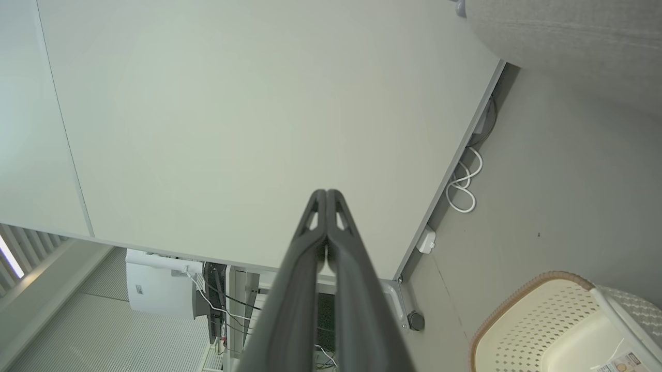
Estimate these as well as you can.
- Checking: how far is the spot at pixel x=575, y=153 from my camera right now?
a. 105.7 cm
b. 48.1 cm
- b.
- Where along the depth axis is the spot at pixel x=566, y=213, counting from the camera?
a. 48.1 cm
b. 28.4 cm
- a.
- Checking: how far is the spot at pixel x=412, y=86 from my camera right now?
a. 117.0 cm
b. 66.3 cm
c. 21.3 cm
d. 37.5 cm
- b.
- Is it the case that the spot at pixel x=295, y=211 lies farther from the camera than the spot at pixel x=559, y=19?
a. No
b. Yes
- b.
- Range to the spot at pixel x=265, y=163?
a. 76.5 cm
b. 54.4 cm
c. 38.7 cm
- a.
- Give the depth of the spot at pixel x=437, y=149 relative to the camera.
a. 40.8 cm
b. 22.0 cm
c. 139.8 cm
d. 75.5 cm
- d.
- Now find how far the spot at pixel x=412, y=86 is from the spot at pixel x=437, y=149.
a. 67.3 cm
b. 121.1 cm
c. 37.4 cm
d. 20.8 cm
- d.
